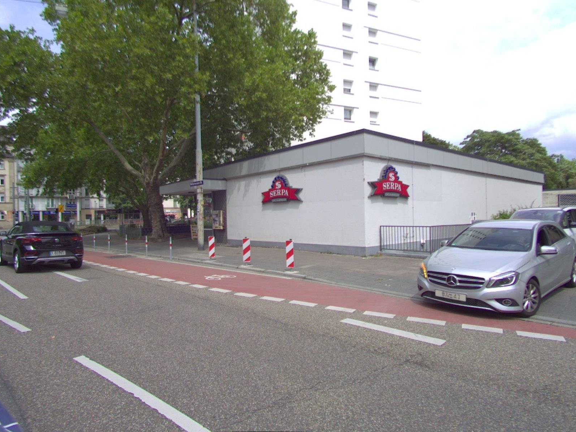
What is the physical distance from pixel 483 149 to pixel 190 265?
6494cm

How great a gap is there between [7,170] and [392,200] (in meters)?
89.8

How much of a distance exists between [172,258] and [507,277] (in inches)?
432

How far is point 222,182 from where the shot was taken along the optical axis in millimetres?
19397

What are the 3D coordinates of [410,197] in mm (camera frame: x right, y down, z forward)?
(4989, -745, 15038)

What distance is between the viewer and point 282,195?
1607cm

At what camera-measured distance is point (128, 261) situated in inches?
489

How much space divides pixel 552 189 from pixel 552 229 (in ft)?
125

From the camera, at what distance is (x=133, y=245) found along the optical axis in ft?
65.4

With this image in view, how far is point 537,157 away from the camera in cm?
6004

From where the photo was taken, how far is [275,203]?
54.5 ft

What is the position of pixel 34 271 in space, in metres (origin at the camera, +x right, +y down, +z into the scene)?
(-6.90, 1.47, 9.36)

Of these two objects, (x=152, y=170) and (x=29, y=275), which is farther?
(x=152, y=170)

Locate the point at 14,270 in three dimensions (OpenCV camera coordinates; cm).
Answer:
(-762, 149, 957)

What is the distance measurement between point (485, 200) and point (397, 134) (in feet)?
30.4

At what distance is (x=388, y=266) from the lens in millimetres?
10551

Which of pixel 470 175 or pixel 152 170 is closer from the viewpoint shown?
pixel 470 175

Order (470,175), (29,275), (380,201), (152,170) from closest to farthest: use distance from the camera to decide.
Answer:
(29,275) → (380,201) → (470,175) → (152,170)

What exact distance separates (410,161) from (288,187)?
16.9ft

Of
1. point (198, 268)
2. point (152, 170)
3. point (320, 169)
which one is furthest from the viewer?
point (152, 170)

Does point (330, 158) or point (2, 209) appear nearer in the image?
point (330, 158)

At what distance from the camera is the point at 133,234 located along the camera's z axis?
91.9 ft

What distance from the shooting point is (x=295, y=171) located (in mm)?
15574
